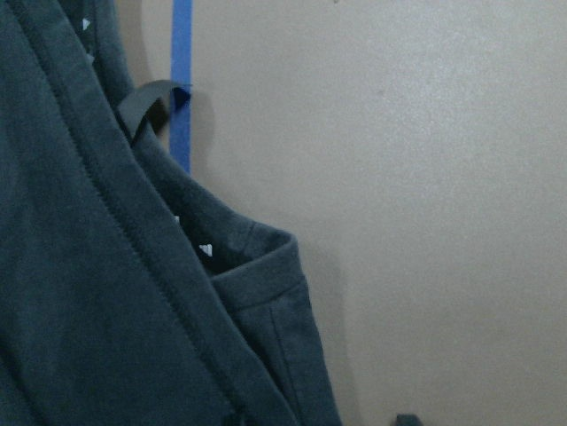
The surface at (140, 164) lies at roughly 7 in from the camera.
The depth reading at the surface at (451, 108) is 7 in.
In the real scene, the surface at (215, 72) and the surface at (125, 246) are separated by 4 in, point to point.
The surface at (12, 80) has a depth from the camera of 7 in.
